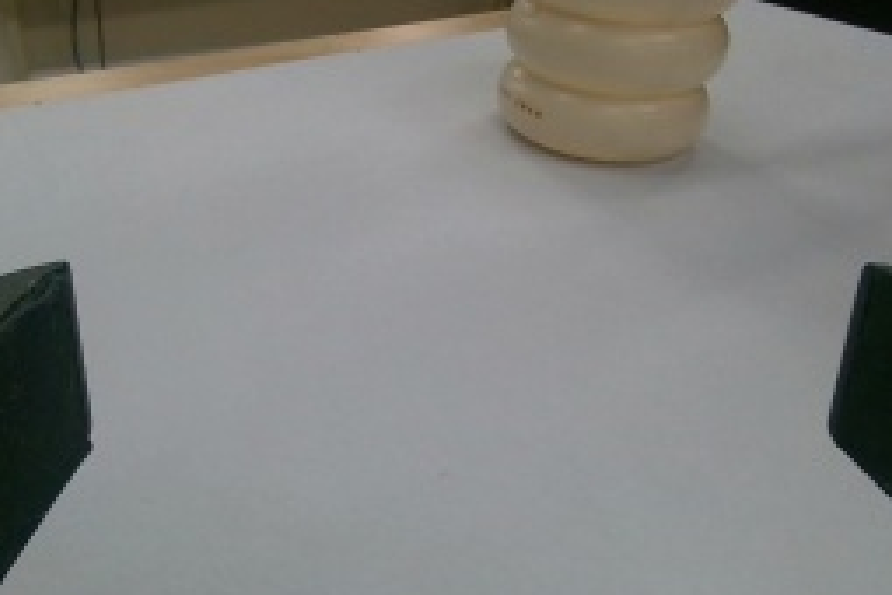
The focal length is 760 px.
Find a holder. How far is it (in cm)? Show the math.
Pixel: (624, 29)
Edge pixels: (507, 18), (725, 54)
Apparent span = √((725 − 507)² + (54 − 18)²) = 221 px
Actual span ≈ 9.8 cm
Distance from the camera = focal length × actual span ÷ apparent span = 760 × 9.8 ÷ 221 = 33.7 cm
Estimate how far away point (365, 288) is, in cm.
26.2
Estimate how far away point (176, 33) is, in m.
1.575
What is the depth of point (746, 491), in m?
0.193
